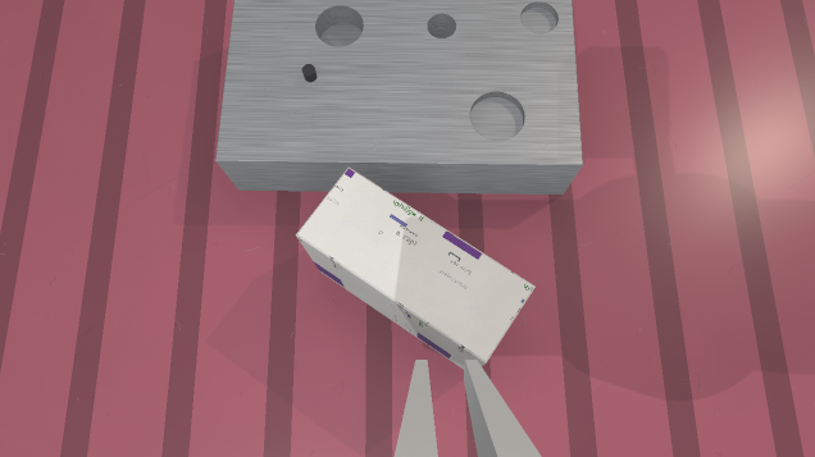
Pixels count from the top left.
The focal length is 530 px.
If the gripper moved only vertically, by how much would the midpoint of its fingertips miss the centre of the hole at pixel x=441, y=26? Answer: 7.9in
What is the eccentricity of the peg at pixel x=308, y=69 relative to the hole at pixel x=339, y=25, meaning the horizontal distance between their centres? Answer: 1.4in
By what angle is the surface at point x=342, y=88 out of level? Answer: 0 deg
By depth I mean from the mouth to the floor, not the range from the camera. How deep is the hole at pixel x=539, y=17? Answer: 0.2in
